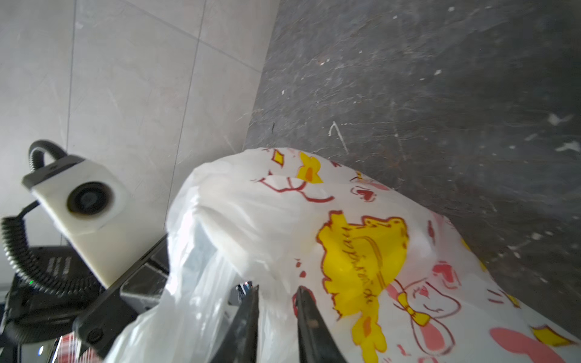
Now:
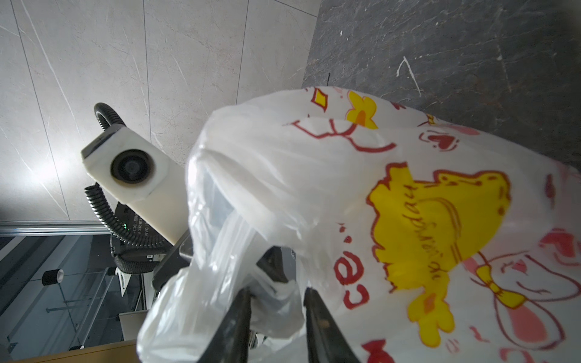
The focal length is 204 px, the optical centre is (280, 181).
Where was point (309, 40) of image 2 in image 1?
[254, 90]
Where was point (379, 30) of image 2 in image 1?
[314, 97]
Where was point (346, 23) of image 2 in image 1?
[287, 85]
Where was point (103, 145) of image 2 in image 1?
moved
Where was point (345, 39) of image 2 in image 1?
[287, 97]
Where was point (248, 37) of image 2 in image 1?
[195, 80]
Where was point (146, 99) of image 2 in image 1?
[64, 130]
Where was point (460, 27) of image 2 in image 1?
[370, 108]
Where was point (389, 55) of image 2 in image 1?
[323, 118]
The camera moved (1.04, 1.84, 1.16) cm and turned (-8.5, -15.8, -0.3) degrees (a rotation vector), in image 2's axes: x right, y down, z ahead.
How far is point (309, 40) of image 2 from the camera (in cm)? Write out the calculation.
Match in image 1: (254, 90)
Lens distortion: small, but non-square pixels can throw off triangulation
Depth by eye ≈ 62.9 cm
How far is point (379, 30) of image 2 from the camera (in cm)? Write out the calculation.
Match in image 1: (314, 97)
Lens distortion: small, but non-square pixels can throw off triangulation
Depth by eye ≈ 33.9 cm
